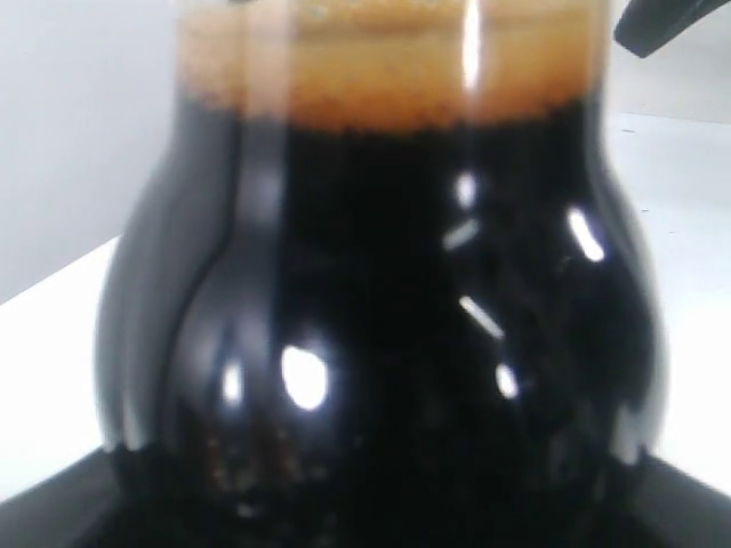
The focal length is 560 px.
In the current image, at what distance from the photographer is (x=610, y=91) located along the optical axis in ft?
2.233

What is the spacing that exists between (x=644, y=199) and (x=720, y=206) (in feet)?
0.177

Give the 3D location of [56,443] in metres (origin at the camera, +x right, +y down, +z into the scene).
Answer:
(-0.181, 0.115, 0.336)

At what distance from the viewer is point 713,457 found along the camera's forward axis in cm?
27.1

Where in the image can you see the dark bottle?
(377, 344)

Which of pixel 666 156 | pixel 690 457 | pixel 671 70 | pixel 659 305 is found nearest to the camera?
pixel 690 457

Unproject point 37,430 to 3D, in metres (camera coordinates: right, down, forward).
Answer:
(-0.198, 0.111, 0.344)

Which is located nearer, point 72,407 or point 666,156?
point 72,407

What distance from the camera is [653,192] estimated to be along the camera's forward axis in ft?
1.569

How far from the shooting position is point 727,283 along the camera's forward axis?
1.223 feet

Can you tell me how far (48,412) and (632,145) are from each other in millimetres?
540

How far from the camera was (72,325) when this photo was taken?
427 mm

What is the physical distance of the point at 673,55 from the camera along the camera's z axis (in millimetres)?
766

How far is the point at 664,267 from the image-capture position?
393 millimetres

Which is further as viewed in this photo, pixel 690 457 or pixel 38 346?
pixel 38 346

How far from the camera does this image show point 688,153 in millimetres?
528

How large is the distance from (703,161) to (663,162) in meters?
0.034

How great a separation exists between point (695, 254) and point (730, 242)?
0.032 metres
